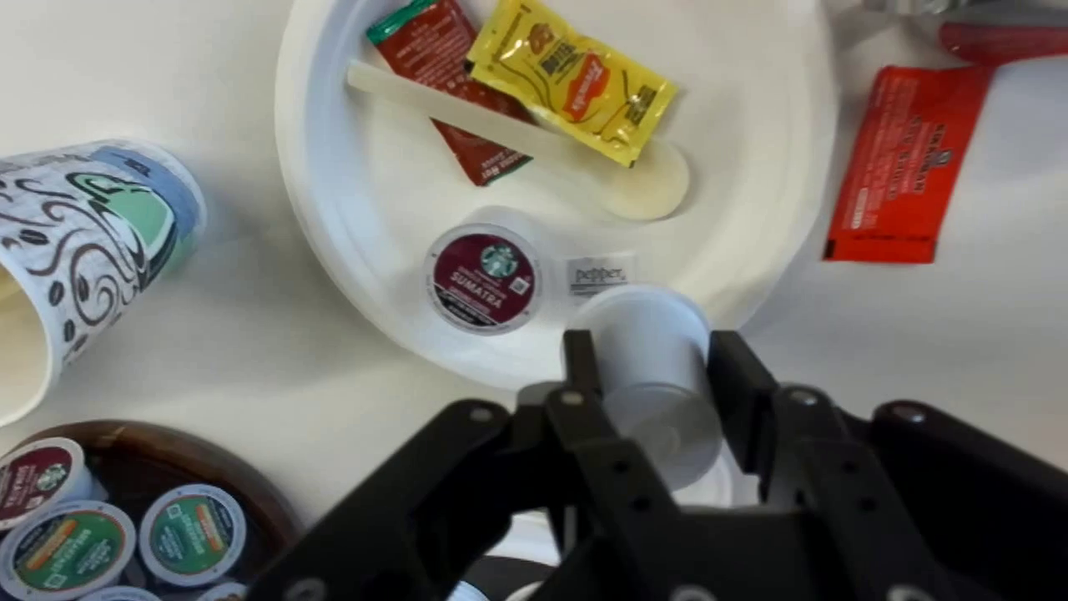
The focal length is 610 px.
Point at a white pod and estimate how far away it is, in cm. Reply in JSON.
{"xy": [653, 386], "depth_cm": 14.9}
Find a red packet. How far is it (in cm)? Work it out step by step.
Pixel: (909, 167)
Edge pixels: (875, 262), (936, 70)
Size in the image = √((936 - 875)² + (262 - 70)²) = 201 px
True size ≈ 8.3 cm
Depth = focal length · true size / size in the image = 610 · 8.3 / 201 = 25.2 cm
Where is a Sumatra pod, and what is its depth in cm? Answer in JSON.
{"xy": [483, 280], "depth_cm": 24.6}
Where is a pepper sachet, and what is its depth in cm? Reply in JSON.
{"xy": [601, 271], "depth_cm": 29.0}
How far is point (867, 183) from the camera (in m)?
0.266
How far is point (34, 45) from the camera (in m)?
0.258
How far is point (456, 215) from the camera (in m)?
0.281
